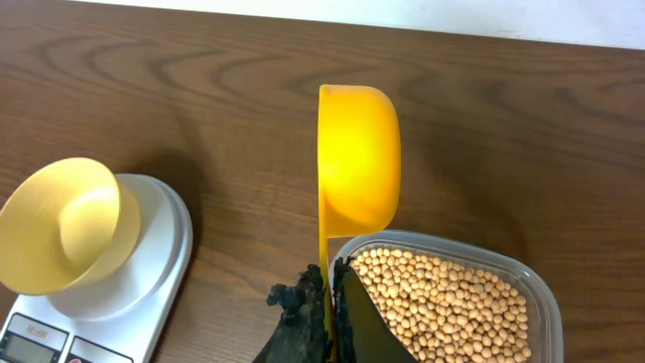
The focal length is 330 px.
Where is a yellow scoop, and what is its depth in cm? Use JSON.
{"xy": [71, 218], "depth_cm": 32.1}
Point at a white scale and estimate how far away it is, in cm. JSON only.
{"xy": [93, 324], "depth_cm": 30.1}
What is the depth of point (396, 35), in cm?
41.2
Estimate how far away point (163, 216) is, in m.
0.315
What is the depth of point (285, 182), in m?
0.355
